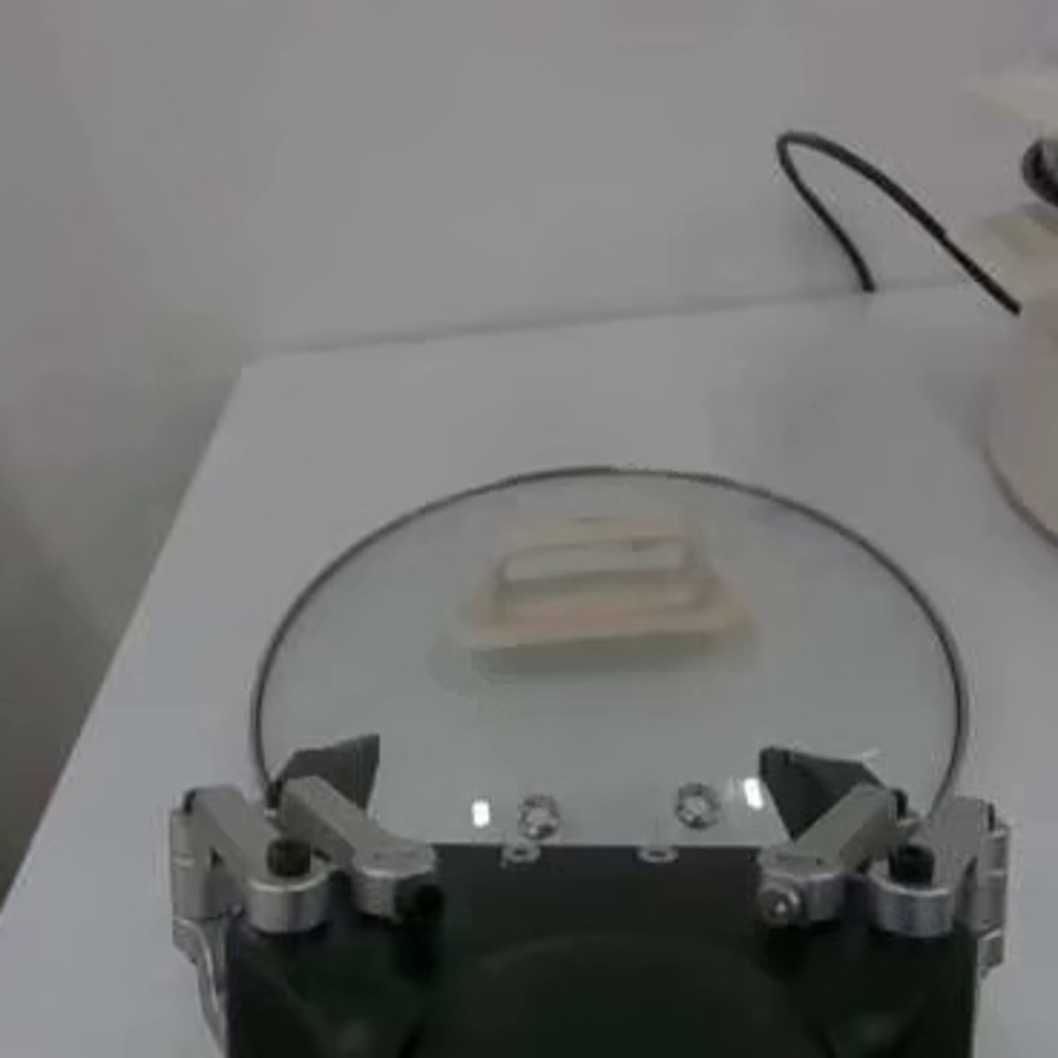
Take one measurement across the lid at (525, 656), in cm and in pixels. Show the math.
Real size ≈ 28.5 cm
Endpoints: (265, 656), (953, 656)
Apparent size = 953 - 265 = 688 px
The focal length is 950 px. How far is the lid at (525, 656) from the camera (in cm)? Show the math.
Distance = focal length * real size / apparent size = 950 * 28.5 / 688 = 39.4 cm
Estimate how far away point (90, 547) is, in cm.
75.2
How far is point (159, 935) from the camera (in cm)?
31.3
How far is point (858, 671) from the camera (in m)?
0.372
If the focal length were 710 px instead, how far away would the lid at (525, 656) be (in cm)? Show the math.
Distance = focal length * real size / apparent size = 710 * 28.5 / 688 = 29.4 cm
